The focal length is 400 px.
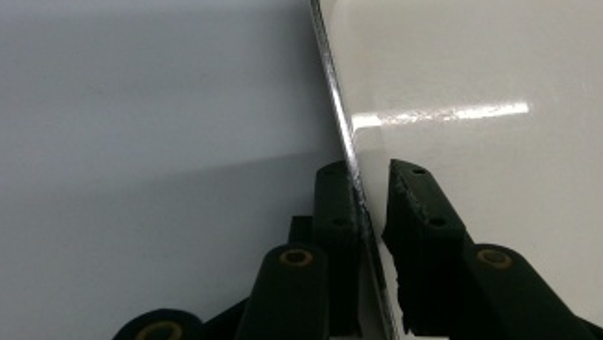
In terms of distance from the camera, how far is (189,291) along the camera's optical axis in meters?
0.107

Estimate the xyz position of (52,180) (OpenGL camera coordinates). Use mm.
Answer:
(-64, -3, -109)

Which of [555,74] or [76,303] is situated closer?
[76,303]

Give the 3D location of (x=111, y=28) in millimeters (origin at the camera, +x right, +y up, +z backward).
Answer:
(-54, 40, -119)

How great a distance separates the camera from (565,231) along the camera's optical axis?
0.368ft

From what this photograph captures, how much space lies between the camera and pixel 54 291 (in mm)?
103

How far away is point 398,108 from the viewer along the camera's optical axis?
4.36 inches

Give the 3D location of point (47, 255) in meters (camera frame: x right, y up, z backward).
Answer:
(-0.063, -0.021, -0.105)

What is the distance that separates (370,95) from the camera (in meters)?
0.110

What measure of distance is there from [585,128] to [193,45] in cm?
12.7

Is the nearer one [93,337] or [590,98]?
[93,337]

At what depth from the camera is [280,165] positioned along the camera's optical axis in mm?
118

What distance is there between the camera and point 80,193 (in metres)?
0.109

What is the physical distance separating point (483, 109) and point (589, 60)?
52 millimetres

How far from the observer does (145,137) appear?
0.374ft

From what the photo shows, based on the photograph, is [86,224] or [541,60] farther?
[541,60]

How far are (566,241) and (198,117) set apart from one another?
11.3 centimetres

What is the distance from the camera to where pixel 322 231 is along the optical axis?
0.072 metres

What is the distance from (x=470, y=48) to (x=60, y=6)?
12.1cm

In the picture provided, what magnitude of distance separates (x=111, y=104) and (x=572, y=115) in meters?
0.141

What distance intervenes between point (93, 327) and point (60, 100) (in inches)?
2.37
